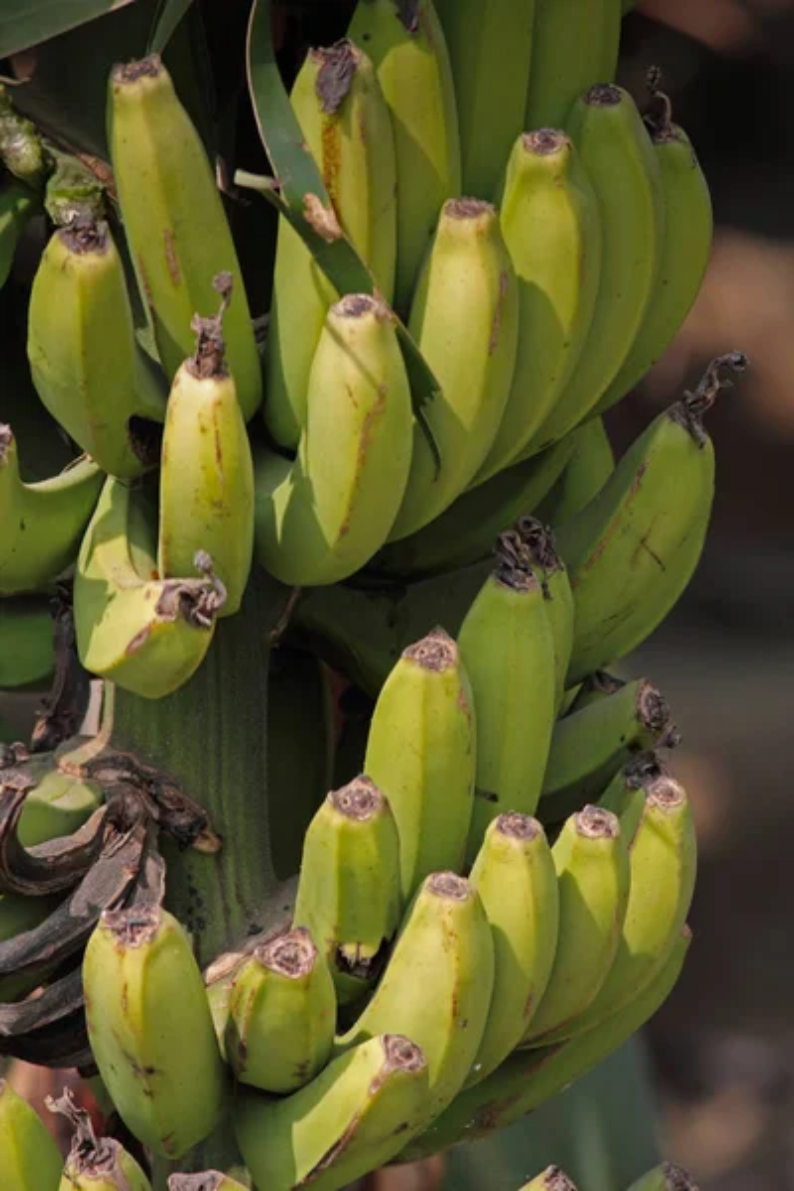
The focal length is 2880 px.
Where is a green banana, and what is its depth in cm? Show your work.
Position in the image: (356, 207)
Edge pixels: (284, 445), (364, 56)
Apparent size = sqrt((364 - 284)^2 + (445 - 56)^2) = 397 px
Actual size ≈ 13.5 cm
Distance from the camera = focal length * actual size / apparent size = 2880 * 13.5 / 397 = 97.9 cm
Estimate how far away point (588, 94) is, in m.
1.03
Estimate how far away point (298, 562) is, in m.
0.99
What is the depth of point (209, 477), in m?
0.94
